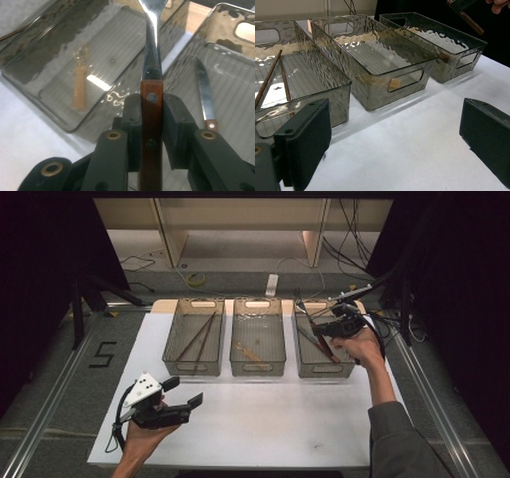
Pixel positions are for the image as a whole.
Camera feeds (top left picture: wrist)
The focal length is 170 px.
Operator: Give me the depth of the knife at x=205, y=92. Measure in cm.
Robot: Around 25.6 centimetres.
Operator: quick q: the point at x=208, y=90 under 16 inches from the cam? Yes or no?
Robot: Yes.
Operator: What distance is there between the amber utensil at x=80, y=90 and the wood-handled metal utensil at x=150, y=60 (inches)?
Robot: Around 8.9 inches.
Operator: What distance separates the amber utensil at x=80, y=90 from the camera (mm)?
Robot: Around 292 millimetres.
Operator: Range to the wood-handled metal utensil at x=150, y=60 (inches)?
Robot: Around 3.3 inches.
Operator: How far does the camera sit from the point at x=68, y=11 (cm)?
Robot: Around 28.1 centimetres.
